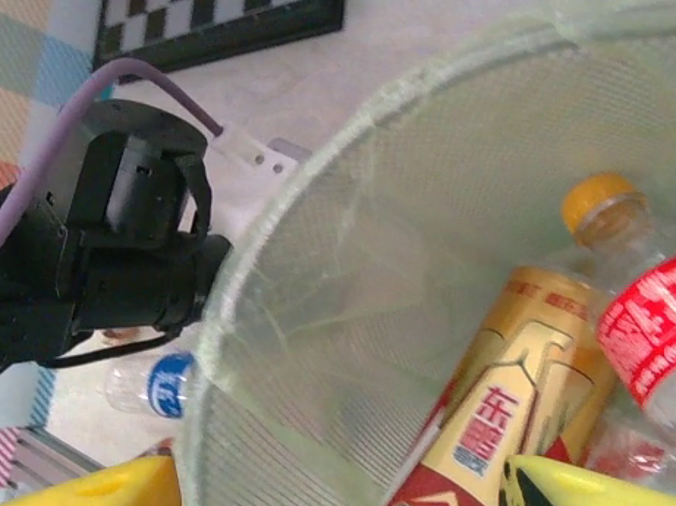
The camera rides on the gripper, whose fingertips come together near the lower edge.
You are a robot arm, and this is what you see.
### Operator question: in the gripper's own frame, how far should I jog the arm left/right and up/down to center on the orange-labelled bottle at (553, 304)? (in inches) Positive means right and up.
[3.7, -1.9]

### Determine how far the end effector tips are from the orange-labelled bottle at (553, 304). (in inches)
7.0

